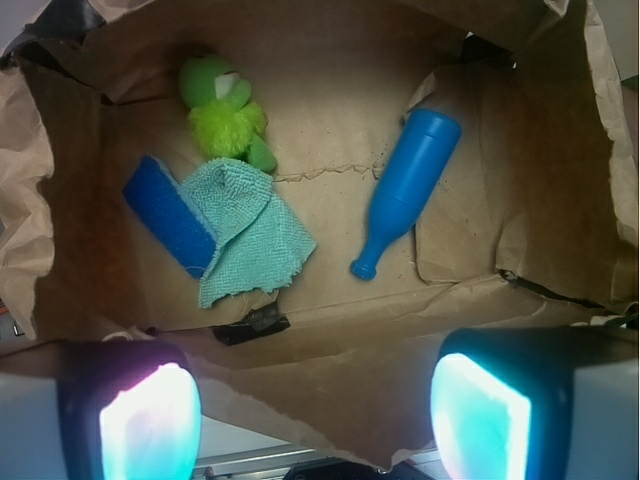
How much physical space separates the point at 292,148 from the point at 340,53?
2.73 inches

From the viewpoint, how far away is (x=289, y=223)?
0.208 m

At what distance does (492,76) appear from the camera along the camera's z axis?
21.4 cm

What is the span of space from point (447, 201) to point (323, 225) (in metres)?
0.089

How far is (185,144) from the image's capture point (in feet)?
0.698

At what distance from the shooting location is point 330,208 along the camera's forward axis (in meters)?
0.226

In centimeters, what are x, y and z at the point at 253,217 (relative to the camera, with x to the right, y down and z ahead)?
(-3.1, -1.6, 19.9)

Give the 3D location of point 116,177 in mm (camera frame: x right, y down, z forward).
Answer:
(-120, -43, 206)

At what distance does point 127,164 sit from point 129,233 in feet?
0.147

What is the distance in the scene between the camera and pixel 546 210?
19.7cm

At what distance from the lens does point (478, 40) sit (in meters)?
0.206

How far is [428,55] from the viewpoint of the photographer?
0.216 m

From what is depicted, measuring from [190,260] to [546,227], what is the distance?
0.223 meters

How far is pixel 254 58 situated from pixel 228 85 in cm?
4.0

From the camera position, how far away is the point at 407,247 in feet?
0.751

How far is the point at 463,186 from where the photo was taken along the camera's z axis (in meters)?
0.229

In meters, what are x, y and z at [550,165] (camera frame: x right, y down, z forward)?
(0.149, -0.048, 0.190)

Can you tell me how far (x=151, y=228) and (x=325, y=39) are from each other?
16.4 cm
